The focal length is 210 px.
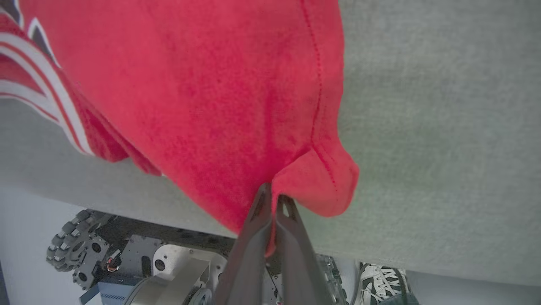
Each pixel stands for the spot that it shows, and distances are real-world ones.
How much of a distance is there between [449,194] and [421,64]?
83mm

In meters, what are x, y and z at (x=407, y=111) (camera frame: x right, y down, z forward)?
(0.081, -0.024, 0.121)

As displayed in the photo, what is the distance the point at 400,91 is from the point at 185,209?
6.87 inches

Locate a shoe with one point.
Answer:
(382, 281)

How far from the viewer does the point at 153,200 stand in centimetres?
17.5

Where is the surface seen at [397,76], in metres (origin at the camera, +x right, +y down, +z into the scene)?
(0.072, -0.043, 0.117)

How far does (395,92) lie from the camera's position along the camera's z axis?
0.390ft

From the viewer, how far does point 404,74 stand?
116mm

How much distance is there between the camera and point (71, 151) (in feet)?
0.561

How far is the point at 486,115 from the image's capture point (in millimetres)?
115

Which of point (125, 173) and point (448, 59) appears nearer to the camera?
point (448, 59)

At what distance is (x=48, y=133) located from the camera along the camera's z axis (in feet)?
0.558

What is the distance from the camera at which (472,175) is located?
12.5cm

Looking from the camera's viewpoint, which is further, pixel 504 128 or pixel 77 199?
pixel 77 199

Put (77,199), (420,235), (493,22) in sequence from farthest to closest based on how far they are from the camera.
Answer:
(77,199), (420,235), (493,22)

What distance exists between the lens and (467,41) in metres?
0.107

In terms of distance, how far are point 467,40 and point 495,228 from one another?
0.120 metres
